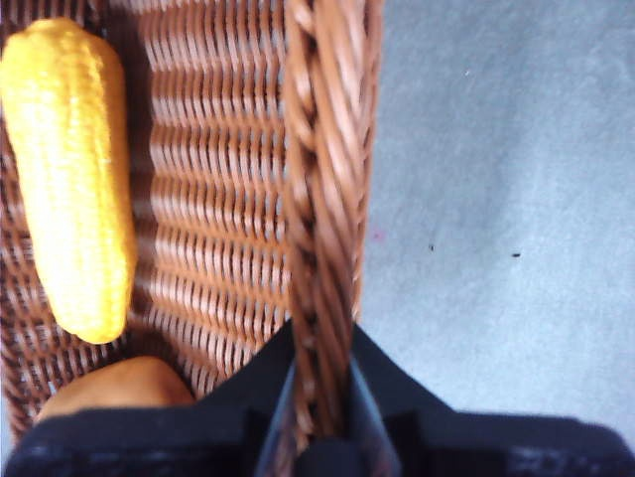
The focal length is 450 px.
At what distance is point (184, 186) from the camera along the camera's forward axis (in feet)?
0.636

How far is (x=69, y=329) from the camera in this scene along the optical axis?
20.4cm

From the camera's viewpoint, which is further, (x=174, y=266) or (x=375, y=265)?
(x=375, y=265)

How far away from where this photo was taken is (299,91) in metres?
0.092

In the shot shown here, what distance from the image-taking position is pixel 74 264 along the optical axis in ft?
0.636

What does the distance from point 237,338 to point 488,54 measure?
23.4cm

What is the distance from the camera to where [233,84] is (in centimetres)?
17.3

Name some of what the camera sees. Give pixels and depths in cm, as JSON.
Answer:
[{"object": "dark brown woven wicker basket", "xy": [239, 199], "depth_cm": 18.0}, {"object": "bumpy matt yellow corn cob", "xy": [69, 169], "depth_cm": 18.4}]

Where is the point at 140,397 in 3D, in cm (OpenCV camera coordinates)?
(-8.1, 7.0, 19.7)

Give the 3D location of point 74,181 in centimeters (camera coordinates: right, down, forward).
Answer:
(-10.3, -2.3, 18.5)

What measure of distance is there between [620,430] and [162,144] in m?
0.336

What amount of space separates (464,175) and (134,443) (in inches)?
10.93

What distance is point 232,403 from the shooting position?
0.080m

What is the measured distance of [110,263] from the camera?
198mm

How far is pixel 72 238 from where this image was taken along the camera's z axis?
191mm

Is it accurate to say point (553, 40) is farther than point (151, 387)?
Yes

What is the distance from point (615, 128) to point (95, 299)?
1.018 ft

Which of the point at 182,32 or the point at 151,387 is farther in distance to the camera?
the point at 151,387
